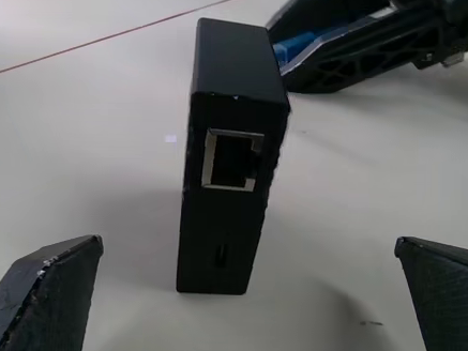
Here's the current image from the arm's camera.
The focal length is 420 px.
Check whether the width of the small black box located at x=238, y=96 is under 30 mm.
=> yes
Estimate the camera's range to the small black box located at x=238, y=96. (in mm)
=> roughly 79 mm
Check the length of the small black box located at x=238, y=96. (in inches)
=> roughly 2.9 in
